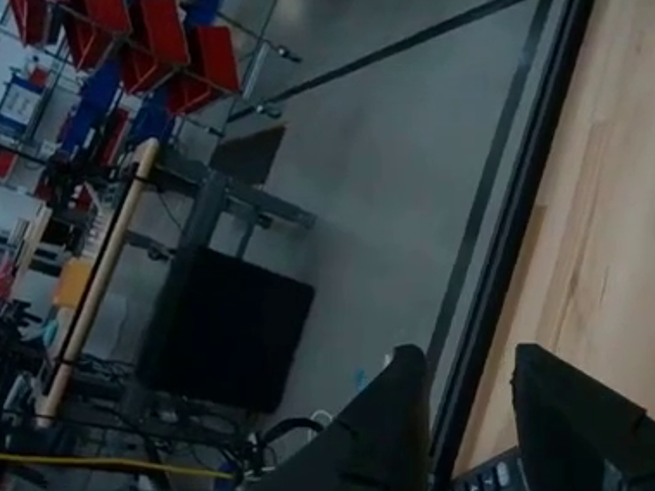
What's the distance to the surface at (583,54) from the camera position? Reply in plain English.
The estimated depth of the surface at (583,54) from the camera is 0.50 m.
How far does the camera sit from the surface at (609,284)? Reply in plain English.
The distance between the lens and the surface at (609,284) is 0.38 m.
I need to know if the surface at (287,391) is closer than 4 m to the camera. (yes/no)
Yes
